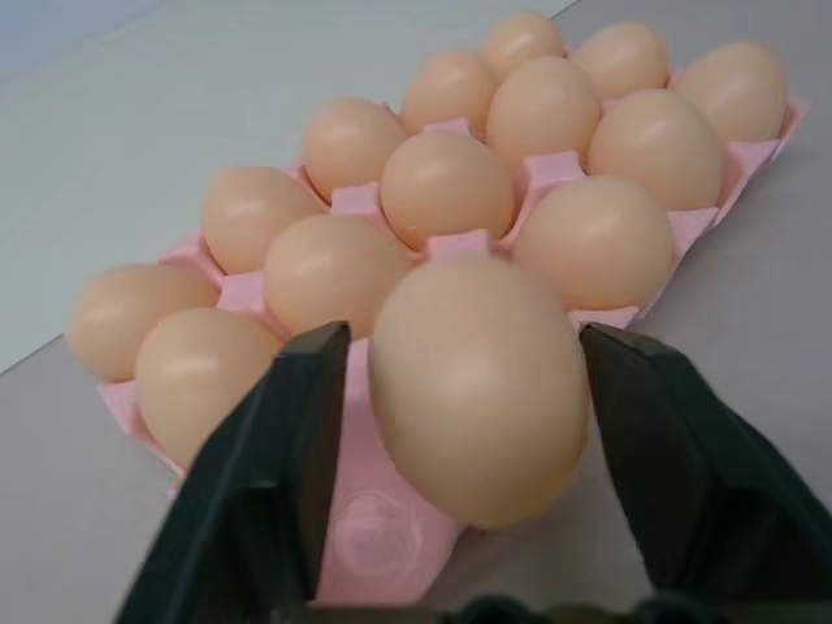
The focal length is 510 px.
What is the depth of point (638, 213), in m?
0.13
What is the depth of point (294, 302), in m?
0.14
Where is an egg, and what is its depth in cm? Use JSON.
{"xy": [479, 385], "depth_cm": 8.3}
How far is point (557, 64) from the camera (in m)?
0.18
